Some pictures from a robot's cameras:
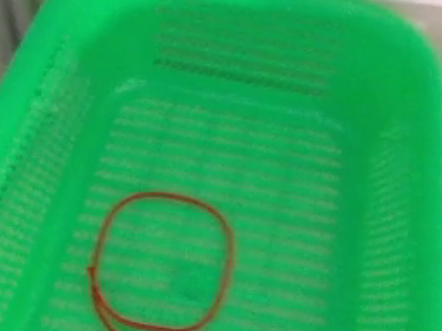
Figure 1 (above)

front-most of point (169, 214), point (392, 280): Point (392, 280)
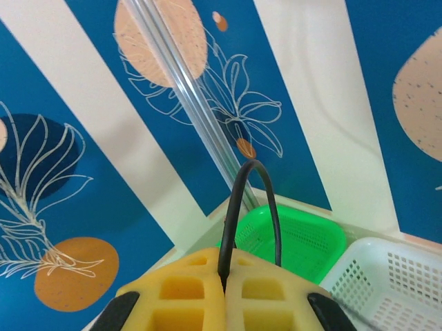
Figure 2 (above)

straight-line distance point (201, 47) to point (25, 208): 17.7 inches
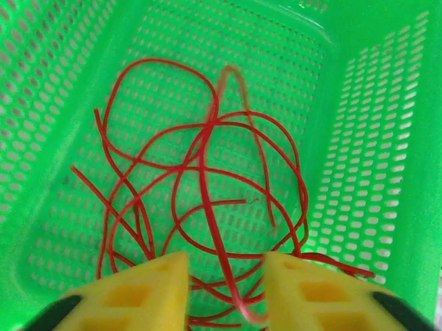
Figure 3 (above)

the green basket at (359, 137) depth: 7.9 inches
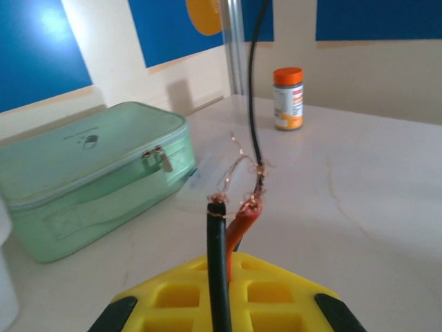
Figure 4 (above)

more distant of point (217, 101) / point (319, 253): Point (217, 101)
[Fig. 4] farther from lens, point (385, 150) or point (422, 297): Point (385, 150)
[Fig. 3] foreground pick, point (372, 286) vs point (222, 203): Point (372, 286)
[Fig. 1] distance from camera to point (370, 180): 18.4 inches
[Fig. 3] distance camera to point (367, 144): 7.5 inches
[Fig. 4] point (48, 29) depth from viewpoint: 18.2 inches
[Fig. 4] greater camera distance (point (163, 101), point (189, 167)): Point (163, 101)
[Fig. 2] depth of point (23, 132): 19.0 inches
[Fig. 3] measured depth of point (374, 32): 8.8 inches
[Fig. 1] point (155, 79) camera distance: 20.4 inches
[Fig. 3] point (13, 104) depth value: 6.3 inches
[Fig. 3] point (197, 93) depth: 9.0 inches
